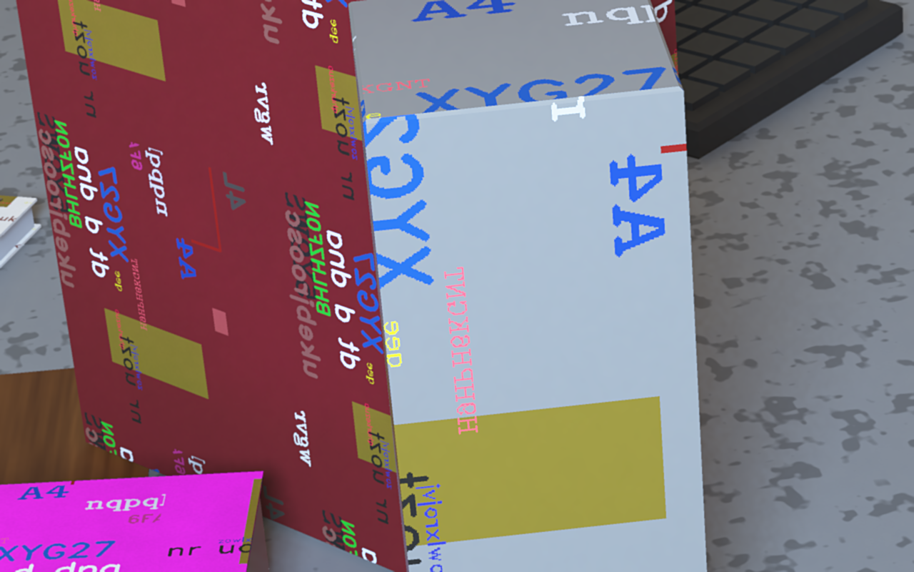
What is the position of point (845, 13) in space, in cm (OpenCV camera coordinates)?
(14.6, -10.2, 112.1)

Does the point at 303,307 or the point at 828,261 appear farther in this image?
the point at 828,261

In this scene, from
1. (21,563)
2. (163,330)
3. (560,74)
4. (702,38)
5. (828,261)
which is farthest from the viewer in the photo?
(702,38)

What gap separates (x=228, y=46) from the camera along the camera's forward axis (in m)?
0.789

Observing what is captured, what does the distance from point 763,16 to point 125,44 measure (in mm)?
370

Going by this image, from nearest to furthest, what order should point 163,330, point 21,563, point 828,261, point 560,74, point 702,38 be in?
point 560,74, point 21,563, point 163,330, point 828,261, point 702,38

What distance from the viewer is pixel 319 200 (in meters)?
0.789

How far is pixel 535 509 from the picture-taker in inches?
26.58

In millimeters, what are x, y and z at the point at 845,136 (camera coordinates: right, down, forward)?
(139, -53, 1064)

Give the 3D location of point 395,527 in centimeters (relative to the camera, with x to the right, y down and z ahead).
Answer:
(-1.7, 6.6, 82.4)

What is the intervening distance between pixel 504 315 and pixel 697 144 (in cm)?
41.0

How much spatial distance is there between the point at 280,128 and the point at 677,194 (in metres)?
0.175

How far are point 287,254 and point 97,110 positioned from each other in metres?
0.075

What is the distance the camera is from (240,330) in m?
0.835

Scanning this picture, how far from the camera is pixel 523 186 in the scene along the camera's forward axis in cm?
63.8

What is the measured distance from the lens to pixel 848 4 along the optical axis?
1.128m

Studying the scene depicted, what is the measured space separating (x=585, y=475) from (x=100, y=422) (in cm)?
26.6

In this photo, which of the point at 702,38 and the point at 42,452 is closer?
the point at 42,452

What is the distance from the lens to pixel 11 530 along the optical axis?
804 millimetres

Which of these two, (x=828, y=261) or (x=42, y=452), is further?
(x=828, y=261)

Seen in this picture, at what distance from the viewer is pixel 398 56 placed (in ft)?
2.158

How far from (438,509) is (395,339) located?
45 millimetres

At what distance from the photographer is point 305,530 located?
2.797 ft
